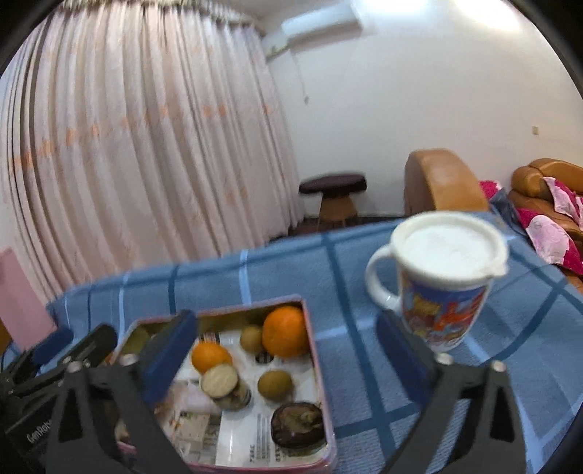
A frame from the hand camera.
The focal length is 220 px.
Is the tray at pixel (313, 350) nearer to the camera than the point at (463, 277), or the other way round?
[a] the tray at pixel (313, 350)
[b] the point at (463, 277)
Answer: b
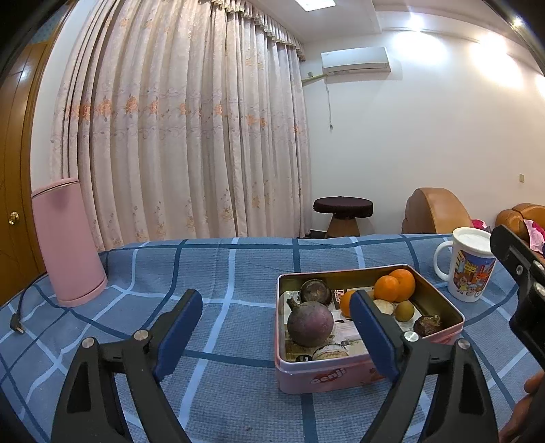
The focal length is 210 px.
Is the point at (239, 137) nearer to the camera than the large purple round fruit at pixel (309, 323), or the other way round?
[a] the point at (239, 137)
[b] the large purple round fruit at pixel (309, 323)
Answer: b
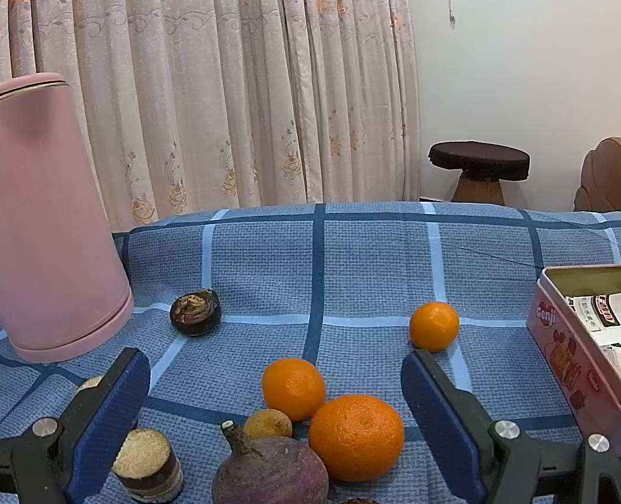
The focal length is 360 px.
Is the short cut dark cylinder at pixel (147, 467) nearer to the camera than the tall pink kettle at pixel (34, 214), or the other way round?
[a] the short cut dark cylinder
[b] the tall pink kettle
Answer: a
